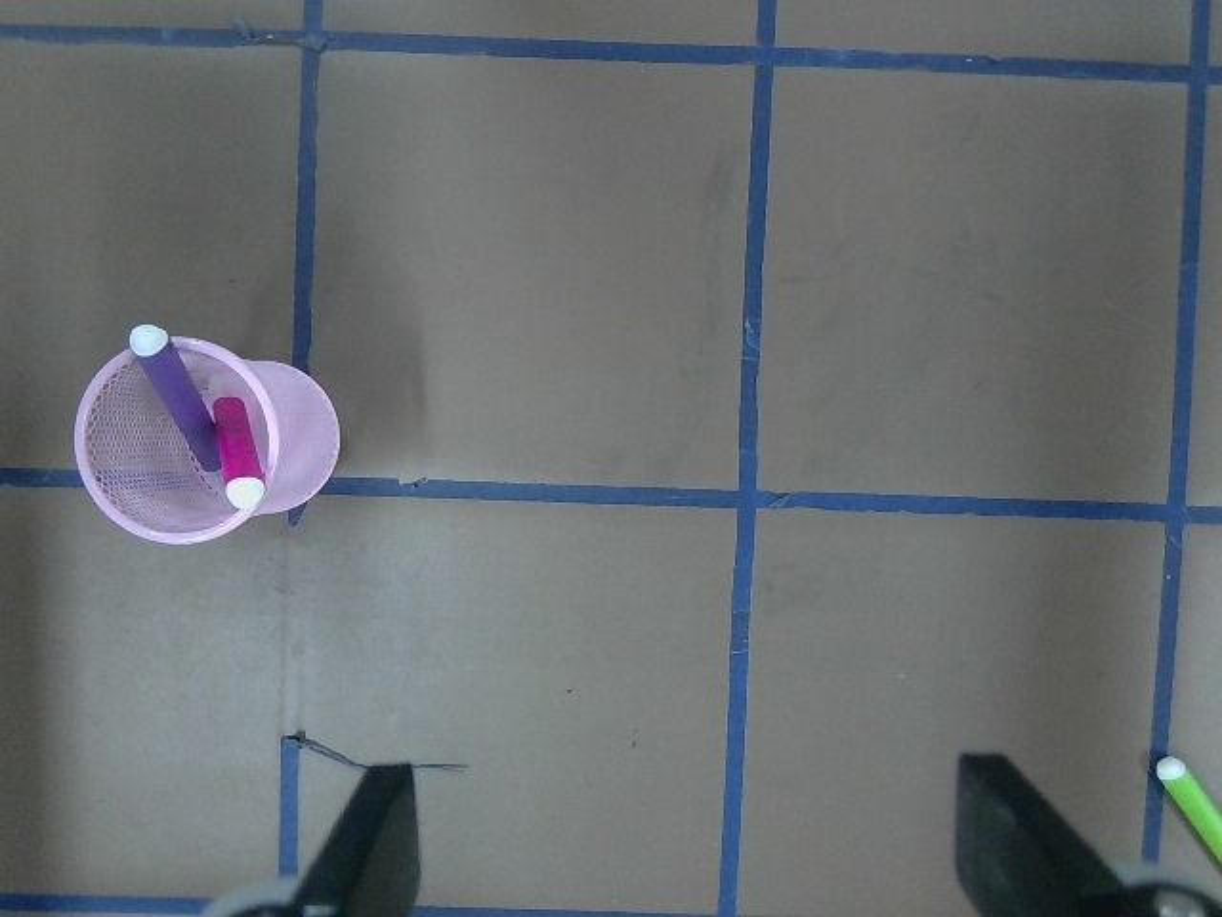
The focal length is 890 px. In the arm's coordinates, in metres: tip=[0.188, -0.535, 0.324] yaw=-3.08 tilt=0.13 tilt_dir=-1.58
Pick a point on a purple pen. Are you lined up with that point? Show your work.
Purple pen: pixel (163, 367)
Where the gripper would land: (634, 575)
Error right in the image: about -0.191 m
Error up in the image: about 0.103 m
Image right, in the arm's axes = (cos(yaw), sin(yaw)) = (cos(-3.08), sin(-3.08)) = (-0.998, -0.062)
Image up, in the arm's axes = (-sin(yaw), cos(yaw)) = (0.062, -0.998)
Move = error right * image right + error up * image up = -0.191 * (-0.998, -0.062) + 0.103 * (0.062, -0.998) = (0.197, -0.091) m
Goal = tip + move = (0.188, -0.535) + (0.197, -0.091) = (0.385, -0.626) m
Distance to move = sqrt(0.197^2 + (-0.091)^2) = 0.217 m
Lined up (within 0.02 m)? 0.217 >= 0.02, so no
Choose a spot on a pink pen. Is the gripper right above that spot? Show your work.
Pink pen: pixel (235, 440)
Where the gripper would land: (634, 575)
Error right in the image: about -0.176 m
Error up in the image: about 0.075 m
Image right, in the arm's axes = (cos(yaw), sin(yaw)) = (cos(-3.08), sin(-3.08)) = (-0.998, -0.062)
Image up, in the arm's axes = (-sin(yaw), cos(yaw)) = (0.062, -0.998)
Move = error right * image right + error up * image up = -0.176 * (-0.998, -0.062) + 0.075 * (0.062, -0.998) = (0.180, -0.064) m
Goal = tip + move = (0.188, -0.535) + (0.180, -0.064) = (0.368, -0.599) m
Distance to move = sqrt(0.180^2 + (-0.064)^2) = 0.191 m
Lined up (within 0.02 m)? 0.191 >= 0.02, so no
